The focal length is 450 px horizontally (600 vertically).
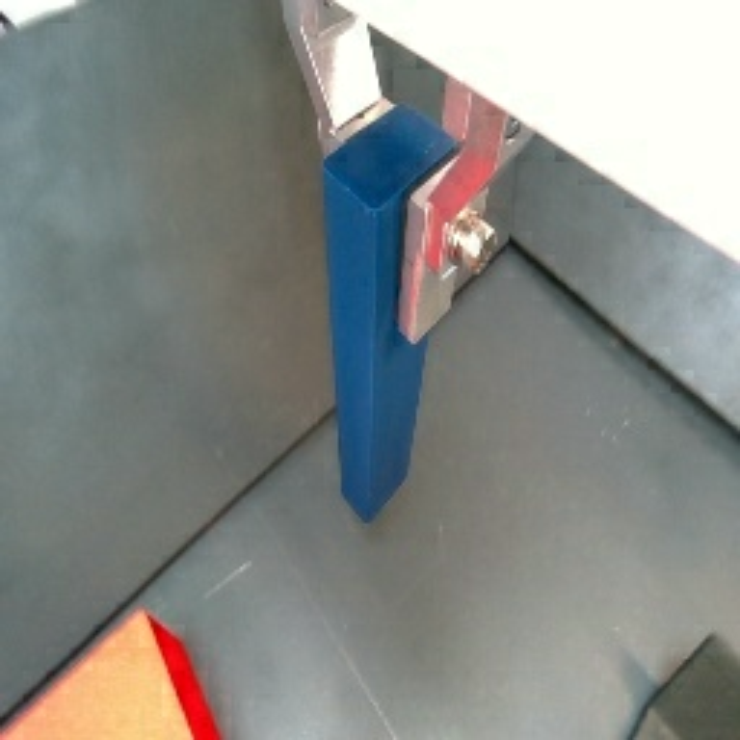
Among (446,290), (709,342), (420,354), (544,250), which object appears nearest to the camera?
(446,290)

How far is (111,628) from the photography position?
0.810 ft

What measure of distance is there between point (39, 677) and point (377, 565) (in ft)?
0.592

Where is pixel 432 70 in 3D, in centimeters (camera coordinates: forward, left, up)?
(31.5, -4.9, 15.9)

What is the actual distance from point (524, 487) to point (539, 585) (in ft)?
0.148

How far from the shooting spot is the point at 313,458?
29.3cm

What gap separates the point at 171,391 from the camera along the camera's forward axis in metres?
0.252

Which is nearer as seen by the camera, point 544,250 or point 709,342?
point 709,342

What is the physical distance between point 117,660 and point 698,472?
0.334 m

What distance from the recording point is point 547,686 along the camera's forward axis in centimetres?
23.2

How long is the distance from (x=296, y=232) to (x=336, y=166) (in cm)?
15.7

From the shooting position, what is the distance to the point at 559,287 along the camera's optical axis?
35.4 cm

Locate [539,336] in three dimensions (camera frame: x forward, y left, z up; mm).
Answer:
(333, -131, 20)

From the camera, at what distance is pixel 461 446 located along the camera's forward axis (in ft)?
0.965

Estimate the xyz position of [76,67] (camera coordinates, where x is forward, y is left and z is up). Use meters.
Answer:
(0.220, 0.140, 0.112)

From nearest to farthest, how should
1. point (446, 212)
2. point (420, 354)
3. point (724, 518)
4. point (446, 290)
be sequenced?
point (446, 212)
point (446, 290)
point (420, 354)
point (724, 518)

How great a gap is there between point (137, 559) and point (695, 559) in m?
0.317

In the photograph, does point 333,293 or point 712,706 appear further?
point 712,706

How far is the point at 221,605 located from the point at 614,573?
0.224 metres

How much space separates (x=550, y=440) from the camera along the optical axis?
0.295m

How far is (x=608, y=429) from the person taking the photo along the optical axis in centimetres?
29.7

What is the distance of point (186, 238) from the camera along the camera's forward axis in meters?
0.249

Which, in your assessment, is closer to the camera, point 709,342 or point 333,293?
point 333,293
